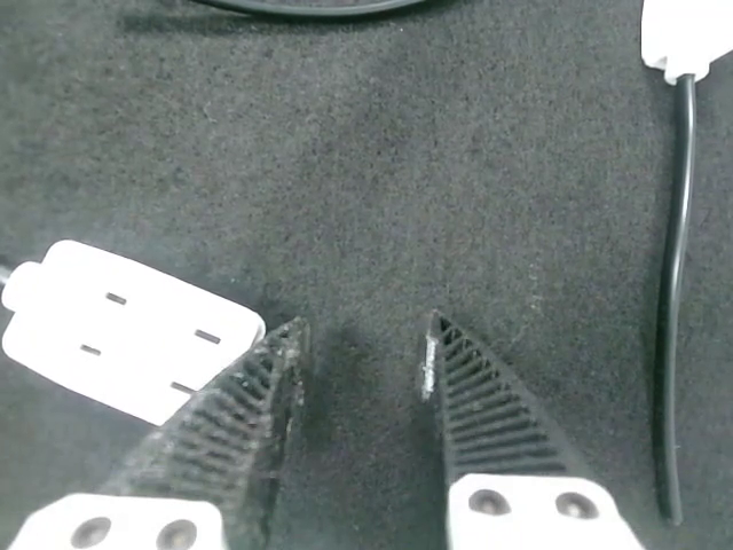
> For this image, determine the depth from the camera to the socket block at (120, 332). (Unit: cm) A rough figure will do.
12 centimetres.
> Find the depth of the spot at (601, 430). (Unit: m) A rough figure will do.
0.15 metres.
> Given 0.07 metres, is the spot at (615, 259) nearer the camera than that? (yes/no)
No.
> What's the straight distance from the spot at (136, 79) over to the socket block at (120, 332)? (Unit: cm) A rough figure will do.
7 centimetres.
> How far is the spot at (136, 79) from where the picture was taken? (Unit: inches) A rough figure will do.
5 inches.
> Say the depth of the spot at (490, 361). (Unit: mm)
109 millimetres.
